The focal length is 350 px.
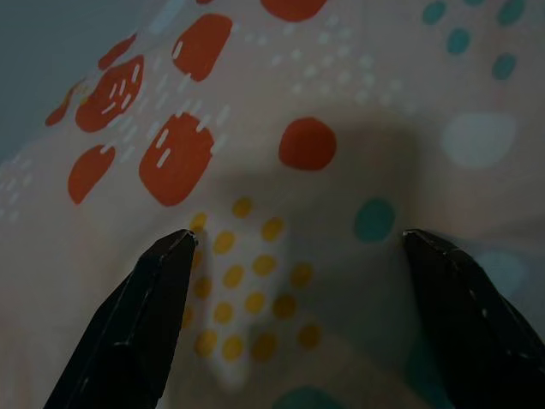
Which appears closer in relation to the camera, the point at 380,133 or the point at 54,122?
the point at 380,133

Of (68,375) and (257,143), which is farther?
(257,143)

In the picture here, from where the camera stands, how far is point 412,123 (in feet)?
0.359

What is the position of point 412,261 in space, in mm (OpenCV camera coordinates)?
(40, 16, 100)

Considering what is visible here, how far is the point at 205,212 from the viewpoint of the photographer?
4.68 inches

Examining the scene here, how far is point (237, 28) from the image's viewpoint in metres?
0.133

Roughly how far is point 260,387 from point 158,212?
69 mm

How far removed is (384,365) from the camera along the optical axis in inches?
3.64

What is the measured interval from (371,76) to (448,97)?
2.6cm

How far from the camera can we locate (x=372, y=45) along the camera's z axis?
118mm

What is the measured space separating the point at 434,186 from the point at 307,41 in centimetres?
6.5

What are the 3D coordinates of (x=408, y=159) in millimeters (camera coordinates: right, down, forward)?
(42, -14, 107)

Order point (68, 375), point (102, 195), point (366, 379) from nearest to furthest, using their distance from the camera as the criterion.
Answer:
point (68, 375) → point (366, 379) → point (102, 195)

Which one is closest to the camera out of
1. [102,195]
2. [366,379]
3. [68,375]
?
[68,375]

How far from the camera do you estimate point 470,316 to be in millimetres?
74

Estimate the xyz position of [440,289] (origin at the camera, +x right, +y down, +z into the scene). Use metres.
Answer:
(0.042, 0.021, 0.086)

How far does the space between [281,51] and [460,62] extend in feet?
0.196

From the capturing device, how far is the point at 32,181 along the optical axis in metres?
0.160

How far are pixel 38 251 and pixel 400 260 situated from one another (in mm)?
140

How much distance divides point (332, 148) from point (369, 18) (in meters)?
0.043

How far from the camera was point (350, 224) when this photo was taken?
10.8cm

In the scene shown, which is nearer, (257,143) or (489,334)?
(489,334)

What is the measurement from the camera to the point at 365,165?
0.111 m
